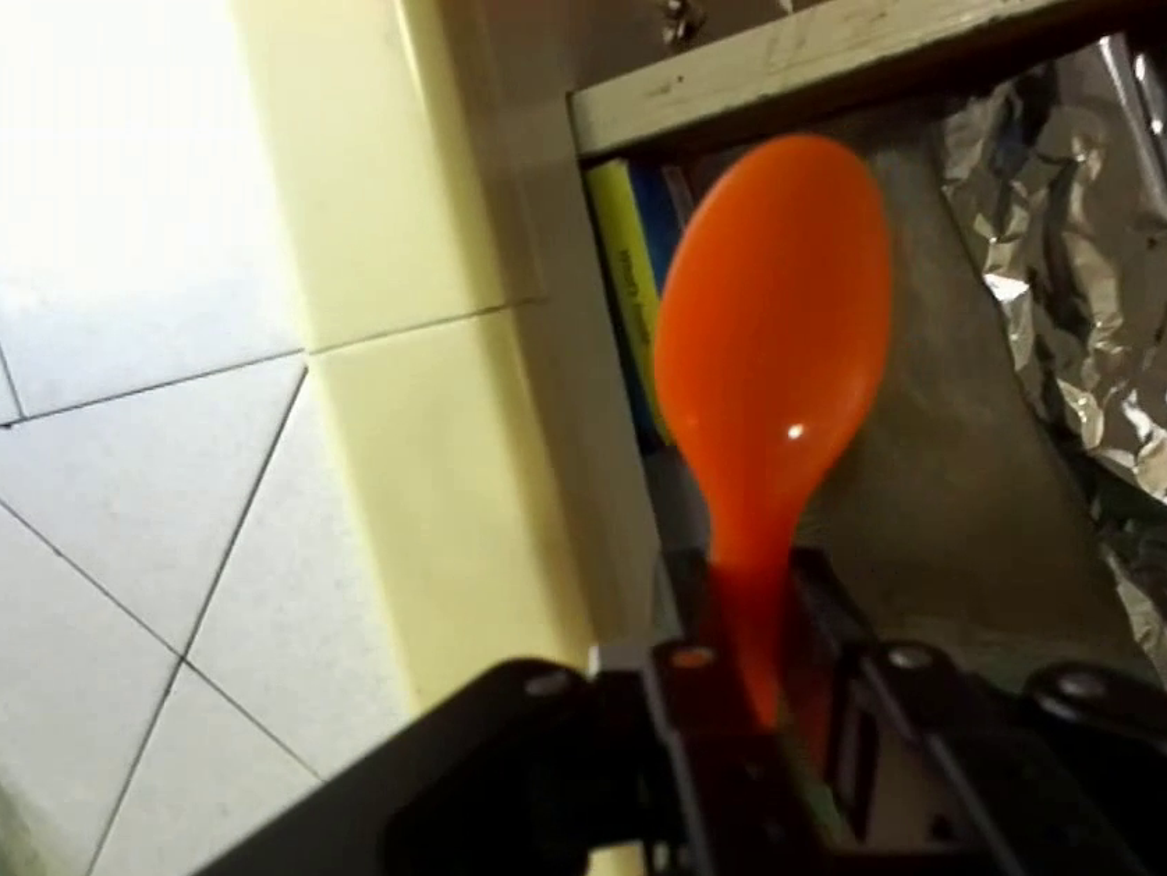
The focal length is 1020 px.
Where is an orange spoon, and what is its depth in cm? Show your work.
Pixel: (774, 301)
Edge pixels: (657, 390), (844, 447)
Size in pixels = sqrt((844 - 657)^2 + (447 - 390)^2) = 195 px
Actual size: about 2.9 cm
Distance from the camera = focal length * actual size / size in pixels = 1020 * 2.9 / 195 = 15.2 cm
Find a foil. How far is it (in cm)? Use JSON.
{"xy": [1121, 162], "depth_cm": 31.1}
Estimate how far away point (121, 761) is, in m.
0.317
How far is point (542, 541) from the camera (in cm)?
22.7
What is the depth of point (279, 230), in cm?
22.8
